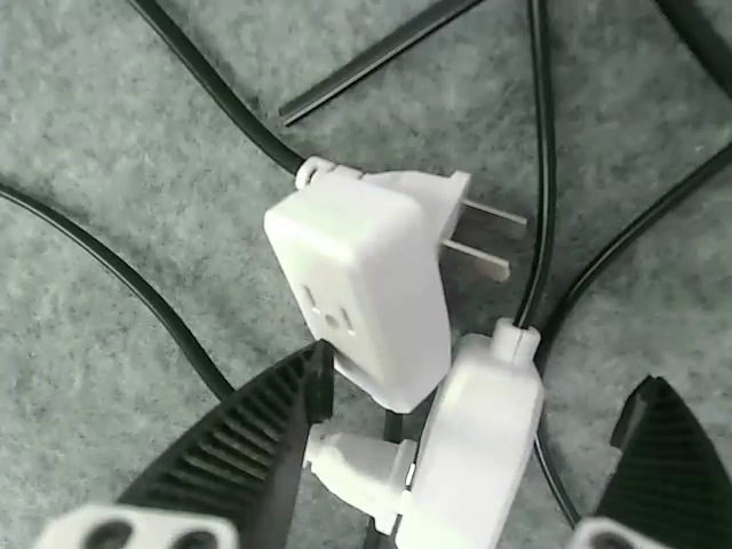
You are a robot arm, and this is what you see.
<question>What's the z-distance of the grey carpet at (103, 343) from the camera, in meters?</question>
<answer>0.156 m</answer>
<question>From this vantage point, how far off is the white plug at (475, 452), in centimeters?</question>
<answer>10.4 cm</answer>
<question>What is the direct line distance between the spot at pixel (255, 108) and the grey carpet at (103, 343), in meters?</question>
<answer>0.085 m</answer>
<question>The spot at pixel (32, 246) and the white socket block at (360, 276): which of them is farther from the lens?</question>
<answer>the spot at pixel (32, 246)</answer>
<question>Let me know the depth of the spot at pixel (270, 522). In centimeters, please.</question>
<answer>8.5 cm</answer>
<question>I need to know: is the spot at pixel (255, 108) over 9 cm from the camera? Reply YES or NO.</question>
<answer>YES</answer>
